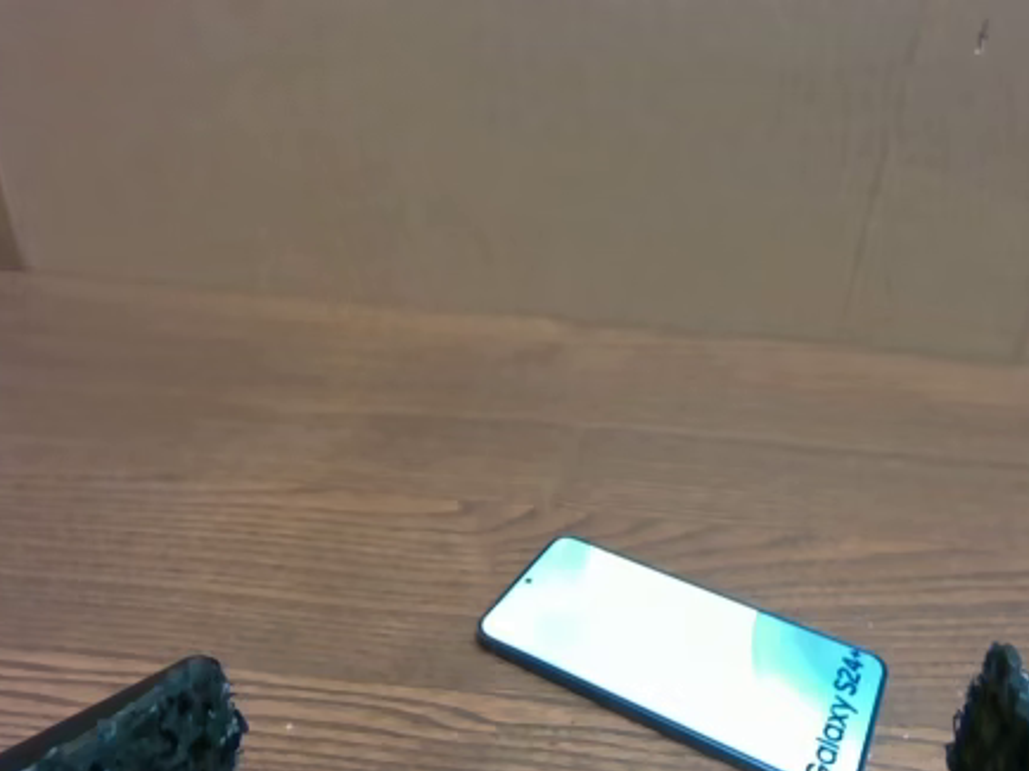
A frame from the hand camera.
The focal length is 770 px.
**What is the longest measurement of the phone? Report lengths in cm.**
15.8 cm

**What's the distance to the phone from the camera position? Report lengths in cm.**
30.1 cm

